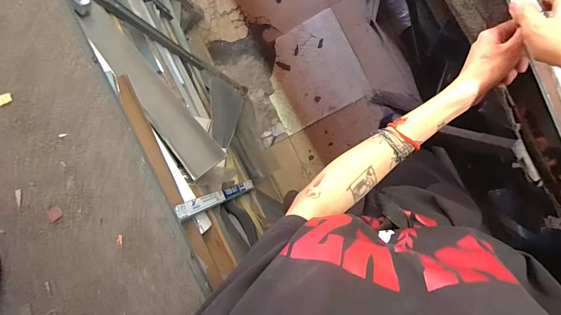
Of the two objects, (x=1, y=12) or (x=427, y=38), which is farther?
(x=427, y=38)

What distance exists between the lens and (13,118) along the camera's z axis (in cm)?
42.8

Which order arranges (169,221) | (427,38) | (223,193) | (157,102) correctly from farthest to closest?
(427,38) → (223,193) → (157,102) → (169,221)

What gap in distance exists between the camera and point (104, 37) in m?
0.605

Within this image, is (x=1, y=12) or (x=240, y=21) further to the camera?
(x=240, y=21)

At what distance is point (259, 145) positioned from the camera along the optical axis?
1.280 m

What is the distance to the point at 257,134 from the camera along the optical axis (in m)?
1.278

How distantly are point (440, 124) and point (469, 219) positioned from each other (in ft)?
0.469

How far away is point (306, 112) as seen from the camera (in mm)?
1353

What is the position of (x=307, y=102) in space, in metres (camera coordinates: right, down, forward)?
(0.114, -0.231, 1.350)

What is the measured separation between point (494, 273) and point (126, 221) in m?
0.394

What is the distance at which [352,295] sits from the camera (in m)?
0.237

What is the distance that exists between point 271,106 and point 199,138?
0.806 meters

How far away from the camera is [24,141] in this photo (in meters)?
0.425

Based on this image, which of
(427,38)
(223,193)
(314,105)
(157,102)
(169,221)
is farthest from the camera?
(314,105)

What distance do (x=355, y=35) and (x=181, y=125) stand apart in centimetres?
96.2

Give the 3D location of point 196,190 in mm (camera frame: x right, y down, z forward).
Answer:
(-164, 65, 632)

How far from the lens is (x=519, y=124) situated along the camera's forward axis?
41.8 centimetres

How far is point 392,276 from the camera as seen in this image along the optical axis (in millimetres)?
256

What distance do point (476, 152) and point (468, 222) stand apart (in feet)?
2.468

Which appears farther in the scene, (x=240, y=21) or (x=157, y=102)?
(x=240, y=21)

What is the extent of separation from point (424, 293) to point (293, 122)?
3.791ft

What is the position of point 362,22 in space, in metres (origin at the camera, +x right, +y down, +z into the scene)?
(0.328, -0.540, 1.292)
